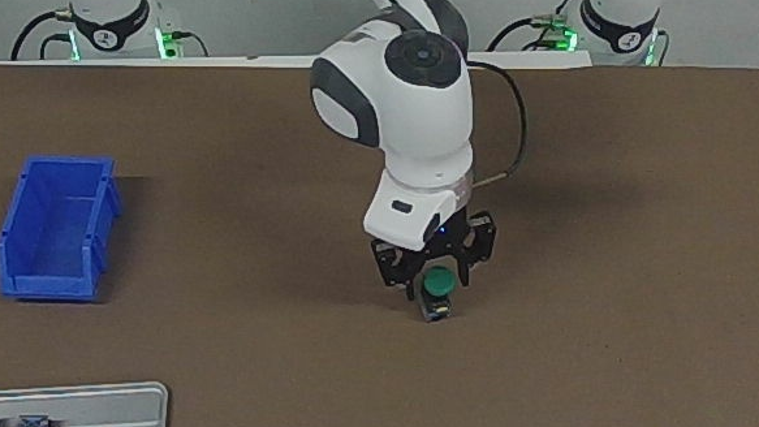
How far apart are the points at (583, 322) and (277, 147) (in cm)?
48.3
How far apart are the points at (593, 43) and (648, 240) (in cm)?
42.0
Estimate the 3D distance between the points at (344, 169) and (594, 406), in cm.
45.7
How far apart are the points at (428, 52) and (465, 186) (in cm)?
15.4
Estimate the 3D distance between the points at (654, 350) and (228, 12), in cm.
135.6
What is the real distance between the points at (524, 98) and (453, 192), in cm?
46.5
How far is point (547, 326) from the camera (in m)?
0.990
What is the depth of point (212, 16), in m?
1.941
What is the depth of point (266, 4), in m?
1.926
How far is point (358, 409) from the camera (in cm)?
92.0
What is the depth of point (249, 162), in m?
1.133
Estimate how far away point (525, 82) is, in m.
1.238
